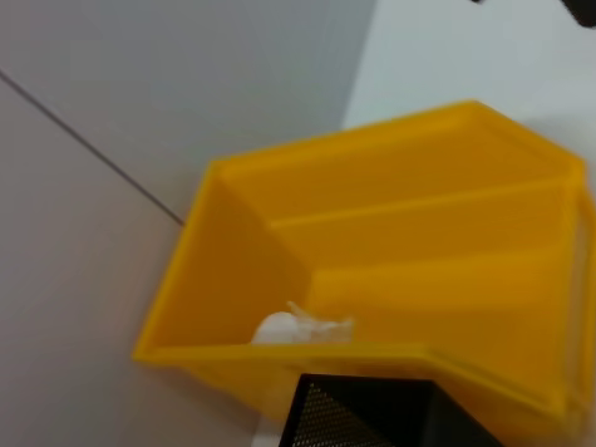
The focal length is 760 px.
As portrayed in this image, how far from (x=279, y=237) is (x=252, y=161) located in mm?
69

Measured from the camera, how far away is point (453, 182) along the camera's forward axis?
1.386ft

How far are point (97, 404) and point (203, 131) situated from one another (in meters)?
0.187

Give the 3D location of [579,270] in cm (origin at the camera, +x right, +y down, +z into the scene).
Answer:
(14.0, 2.3, 38.1)

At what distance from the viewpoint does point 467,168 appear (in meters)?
0.410

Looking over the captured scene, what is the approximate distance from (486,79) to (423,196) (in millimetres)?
169

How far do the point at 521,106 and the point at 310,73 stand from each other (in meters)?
0.168

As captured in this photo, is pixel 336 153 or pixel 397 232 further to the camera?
pixel 397 232

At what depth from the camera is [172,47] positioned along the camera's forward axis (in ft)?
1.597

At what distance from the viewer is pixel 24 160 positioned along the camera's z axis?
39.3 cm

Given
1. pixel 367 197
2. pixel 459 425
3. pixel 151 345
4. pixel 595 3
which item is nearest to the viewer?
pixel 595 3

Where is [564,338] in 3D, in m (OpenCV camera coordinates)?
(0.122, 0.053, 0.351)

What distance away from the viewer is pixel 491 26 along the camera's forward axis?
23.43 inches

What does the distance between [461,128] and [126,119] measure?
0.635ft

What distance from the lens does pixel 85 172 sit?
422 mm

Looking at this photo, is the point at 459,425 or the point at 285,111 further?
the point at 285,111

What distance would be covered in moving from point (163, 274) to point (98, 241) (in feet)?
0.164

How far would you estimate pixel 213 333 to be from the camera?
0.456 meters

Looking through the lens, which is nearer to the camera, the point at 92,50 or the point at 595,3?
the point at 595,3

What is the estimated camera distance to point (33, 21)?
40.6 centimetres

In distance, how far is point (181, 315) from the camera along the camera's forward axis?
0.439 m

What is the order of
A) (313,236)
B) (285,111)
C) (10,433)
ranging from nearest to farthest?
(10,433) < (313,236) < (285,111)

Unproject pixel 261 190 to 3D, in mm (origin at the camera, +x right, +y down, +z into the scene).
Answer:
(-23, -21, 480)
